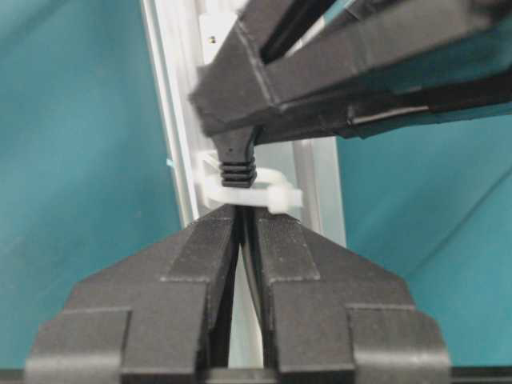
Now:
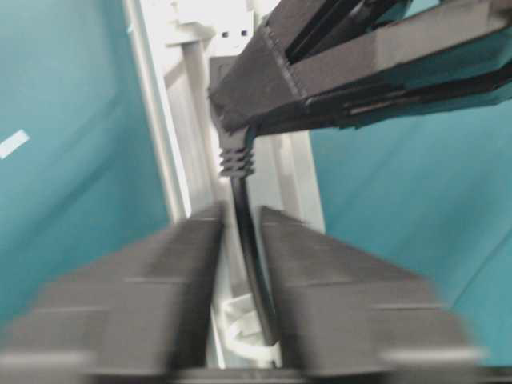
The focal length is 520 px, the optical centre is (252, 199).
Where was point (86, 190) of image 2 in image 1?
[53, 13]
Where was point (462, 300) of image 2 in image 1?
[485, 200]
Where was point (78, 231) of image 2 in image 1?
[43, 61]
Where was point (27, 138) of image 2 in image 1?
out of view
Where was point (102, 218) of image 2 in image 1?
[71, 49]
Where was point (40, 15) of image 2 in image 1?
out of view
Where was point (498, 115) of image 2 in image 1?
out of view
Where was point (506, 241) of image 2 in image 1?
out of view
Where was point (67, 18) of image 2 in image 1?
out of view
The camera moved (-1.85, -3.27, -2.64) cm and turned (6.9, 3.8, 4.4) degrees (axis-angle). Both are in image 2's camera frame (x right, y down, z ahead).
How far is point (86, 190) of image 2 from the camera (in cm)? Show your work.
Same point in image 1: (53, 13)
Lens distortion: small
With the camera's turn undone = (53, 13) rotated by (-6.9, -3.8, -4.4) degrees = (8, 94)
Disparity in y = 94 - 190 = -96 px
Pixels from centre = 94 - 199 = -105 px
Depth = (focal length * move down - pixels from centre * move ahead) / disparity = (520 * (-3.27) - (-105) * (-2.64)) / (-96) = (-1700.4 - 277.2) / (-96) = -1977.6 / (-96) = 20.6 cm
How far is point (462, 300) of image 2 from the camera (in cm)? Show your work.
Same point in image 1: (485, 200)
Lens distortion: small
With the camera's turn undone = (485, 200) rotated by (-6.9, -3.8, -4.4) degrees = (448, 246)
Disparity in y = 246 - 300 = -54 px
Pixels from centre = 246 - 199 = 47 px
Depth = (focal length * move down - pixels from centre * move ahead) / disparity = (520 * (-3.27) - 47 * (-2.64)) / (-54) = (-1700.4 - (-124.08)) / (-54) = -1576.32 / (-54) = 29.2 cm
